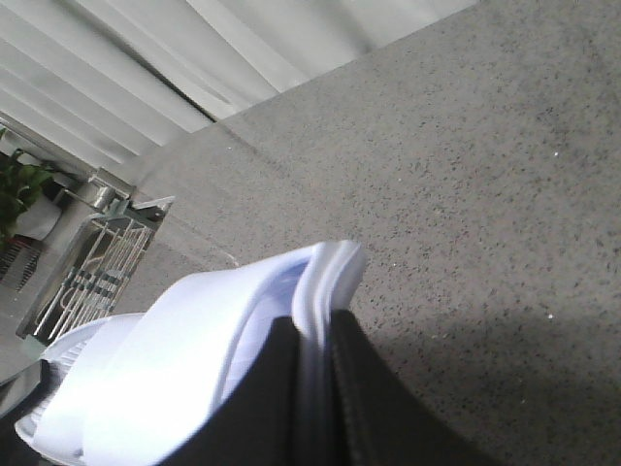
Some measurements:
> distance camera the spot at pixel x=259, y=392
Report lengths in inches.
3.1
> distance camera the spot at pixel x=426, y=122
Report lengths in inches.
18.8
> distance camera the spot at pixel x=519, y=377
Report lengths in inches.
11.0
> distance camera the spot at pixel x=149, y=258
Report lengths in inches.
32.2
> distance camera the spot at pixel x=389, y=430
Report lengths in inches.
2.7
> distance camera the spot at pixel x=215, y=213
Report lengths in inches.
28.5
